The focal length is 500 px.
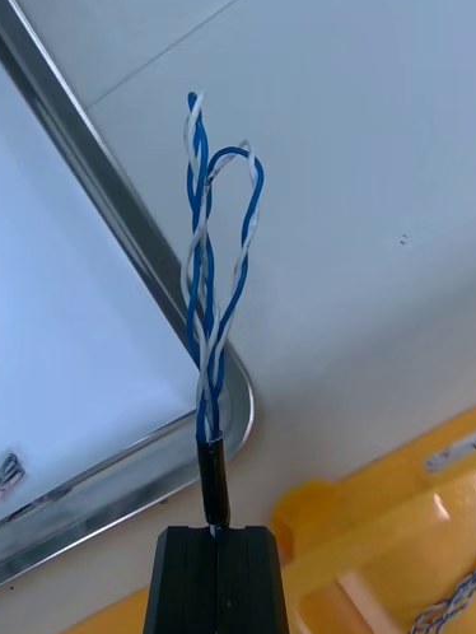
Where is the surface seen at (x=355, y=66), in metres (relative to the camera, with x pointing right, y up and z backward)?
(0.056, 0.118, -0.234)

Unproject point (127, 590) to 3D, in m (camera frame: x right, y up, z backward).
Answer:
(-0.065, -0.161, -0.299)

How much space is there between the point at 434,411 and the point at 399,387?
0.078 feet

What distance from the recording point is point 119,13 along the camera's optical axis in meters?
0.23

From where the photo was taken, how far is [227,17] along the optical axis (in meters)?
0.23

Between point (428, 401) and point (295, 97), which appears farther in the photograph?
point (428, 401)

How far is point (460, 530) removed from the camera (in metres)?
0.28

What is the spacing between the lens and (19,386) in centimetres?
26.7

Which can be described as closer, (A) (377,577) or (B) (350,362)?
(B) (350,362)

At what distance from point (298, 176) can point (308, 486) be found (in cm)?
16.5

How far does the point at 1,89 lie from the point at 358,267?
0.644 feet

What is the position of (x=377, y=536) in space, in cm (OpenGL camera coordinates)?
(5.7, -9.0, -21.2)

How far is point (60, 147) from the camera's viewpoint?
239 millimetres

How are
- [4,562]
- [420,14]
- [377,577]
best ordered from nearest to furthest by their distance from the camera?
[420,14] → [4,562] → [377,577]

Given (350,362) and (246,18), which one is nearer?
(246,18)

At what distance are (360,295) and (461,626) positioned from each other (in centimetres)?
20.3

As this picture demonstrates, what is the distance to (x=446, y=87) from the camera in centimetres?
23.6

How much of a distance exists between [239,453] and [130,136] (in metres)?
0.17

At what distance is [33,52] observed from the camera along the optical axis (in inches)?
9.08

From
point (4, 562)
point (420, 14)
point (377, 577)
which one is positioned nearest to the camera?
point (420, 14)

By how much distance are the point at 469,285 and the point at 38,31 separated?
0.804 feet

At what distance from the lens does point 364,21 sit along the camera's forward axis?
22.9cm

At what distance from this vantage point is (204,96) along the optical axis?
0.773 feet
